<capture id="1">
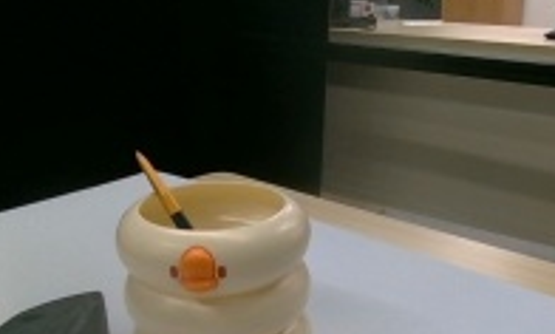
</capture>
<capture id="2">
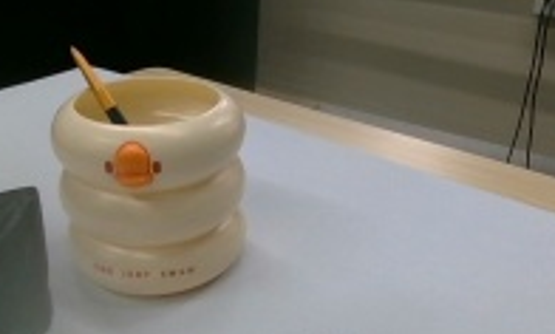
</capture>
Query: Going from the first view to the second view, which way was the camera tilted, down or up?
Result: down
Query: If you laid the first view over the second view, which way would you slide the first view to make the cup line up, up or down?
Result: up
